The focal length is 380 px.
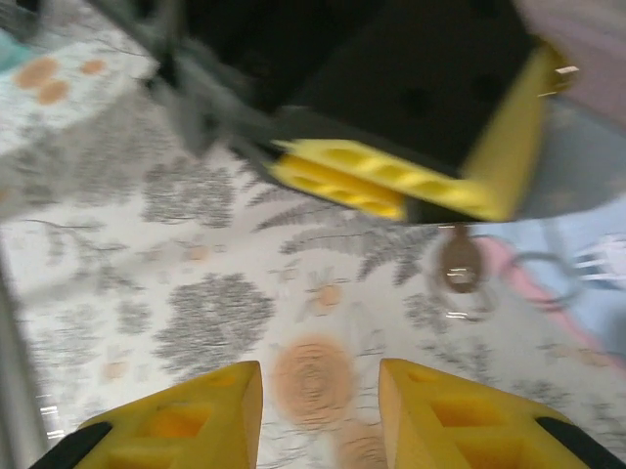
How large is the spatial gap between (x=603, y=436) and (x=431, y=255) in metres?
0.100

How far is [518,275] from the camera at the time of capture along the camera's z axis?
18.6 cm

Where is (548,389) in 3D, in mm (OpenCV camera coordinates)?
(99, 66, 161)

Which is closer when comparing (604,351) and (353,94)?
(353,94)

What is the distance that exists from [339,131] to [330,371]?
0.441 ft

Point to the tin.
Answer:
[587,263]

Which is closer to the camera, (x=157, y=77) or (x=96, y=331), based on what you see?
(x=157, y=77)

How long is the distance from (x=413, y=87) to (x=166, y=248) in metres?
0.189

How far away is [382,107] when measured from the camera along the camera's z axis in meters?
0.070

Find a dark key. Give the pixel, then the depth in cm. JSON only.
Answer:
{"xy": [457, 263], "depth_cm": 19.4}

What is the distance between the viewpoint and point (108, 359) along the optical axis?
19.5 cm

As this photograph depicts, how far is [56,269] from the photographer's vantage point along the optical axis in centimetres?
22.8

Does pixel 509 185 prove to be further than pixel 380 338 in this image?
No

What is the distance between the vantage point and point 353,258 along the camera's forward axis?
203 millimetres

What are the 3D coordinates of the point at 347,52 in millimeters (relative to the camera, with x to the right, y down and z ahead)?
(6, -33, 69)

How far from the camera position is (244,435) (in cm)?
7.7

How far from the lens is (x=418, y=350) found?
0.176 metres

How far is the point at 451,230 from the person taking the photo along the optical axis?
8.01 inches

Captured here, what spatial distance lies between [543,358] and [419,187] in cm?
12.5
